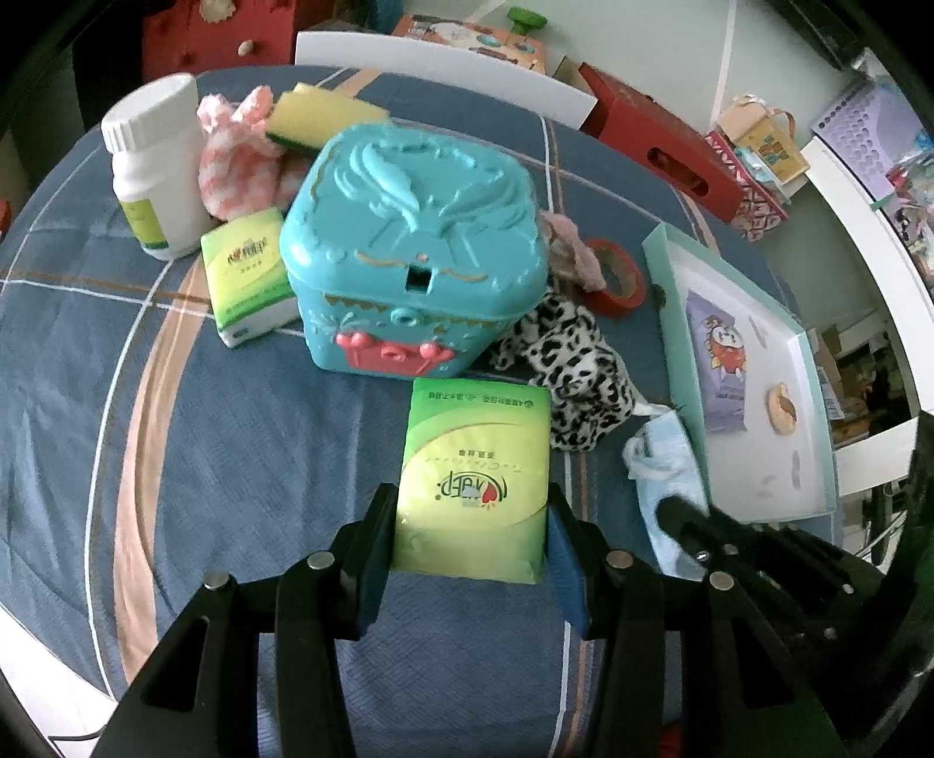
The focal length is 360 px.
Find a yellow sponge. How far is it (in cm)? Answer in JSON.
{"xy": [309, 114], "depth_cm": 12.7}
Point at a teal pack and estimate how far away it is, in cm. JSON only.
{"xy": [413, 241], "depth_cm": 8.7}
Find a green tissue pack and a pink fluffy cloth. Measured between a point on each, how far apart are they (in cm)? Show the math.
Green tissue pack: at (474, 462), depth: about 10.7 cm
Pink fluffy cloth: at (248, 175), depth: about 13.6 cm
Difference across the image: about 18.1 cm
Depth difference = 13.6 - 10.7 = 2.9 cm
Straight-line distance = sqrt(difference across the image^2 + depth difference^2) = sqrt(18.1^2 + 2.9^2) = 18.3 cm
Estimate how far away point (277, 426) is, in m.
0.14
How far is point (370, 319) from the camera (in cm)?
10.3
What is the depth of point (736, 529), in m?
0.12
